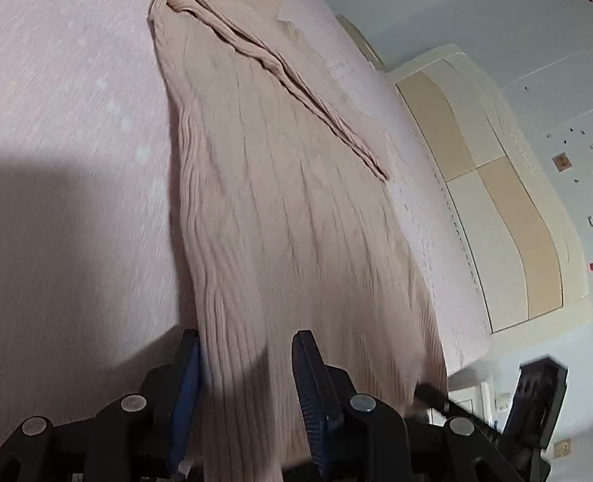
please estimate depth for the spot at pixel (450,150)
Answer in meters. Just the number. Answer: 1.57
please estimate depth for the cream wardrobe at (498,181)
Answer in meters. Just the number. Answer: 1.38
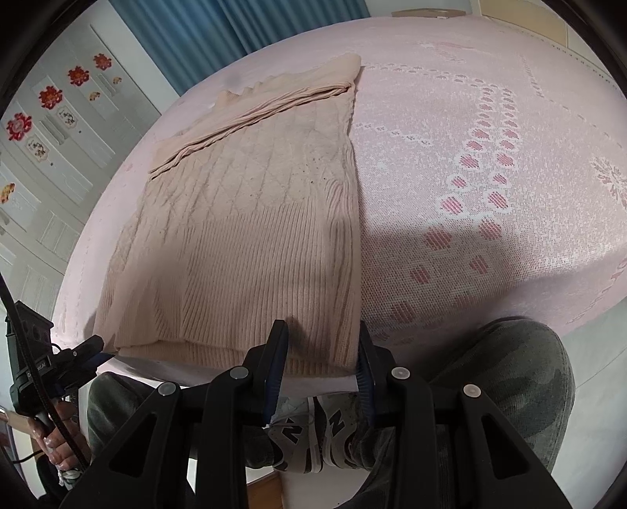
please estimate depth for the spot at pixel (321,149)
Answer in meters. Just the number. Answer: 0.20
please estimate depth for the spot at pixel (397,407)
Answer in meters. Just the number. Answer: 0.06
